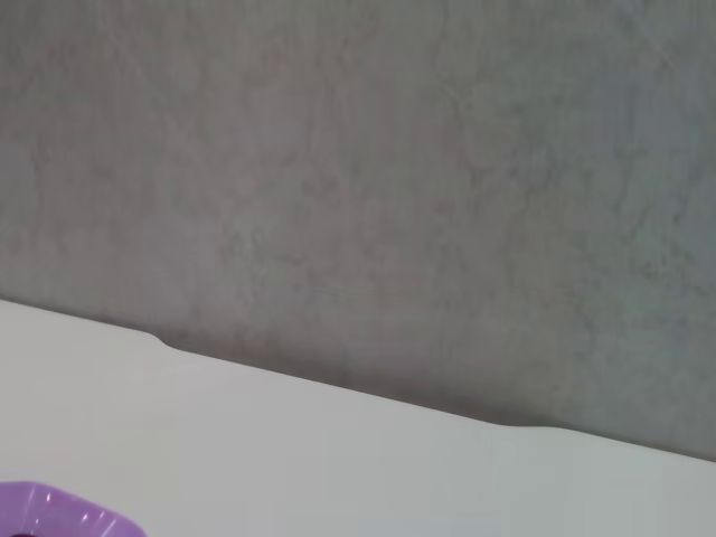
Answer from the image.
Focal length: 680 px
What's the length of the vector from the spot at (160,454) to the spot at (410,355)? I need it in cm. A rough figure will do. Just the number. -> 24
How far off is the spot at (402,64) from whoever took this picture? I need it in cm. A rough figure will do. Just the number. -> 56
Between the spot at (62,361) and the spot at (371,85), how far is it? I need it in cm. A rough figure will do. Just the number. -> 37
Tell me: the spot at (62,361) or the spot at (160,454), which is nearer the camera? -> spot at (160,454)
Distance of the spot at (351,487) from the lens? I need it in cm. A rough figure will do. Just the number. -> 45
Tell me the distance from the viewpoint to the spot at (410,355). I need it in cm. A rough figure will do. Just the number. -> 62
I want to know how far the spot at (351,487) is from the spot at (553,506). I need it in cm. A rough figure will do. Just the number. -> 13
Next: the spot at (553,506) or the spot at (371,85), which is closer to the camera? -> spot at (553,506)
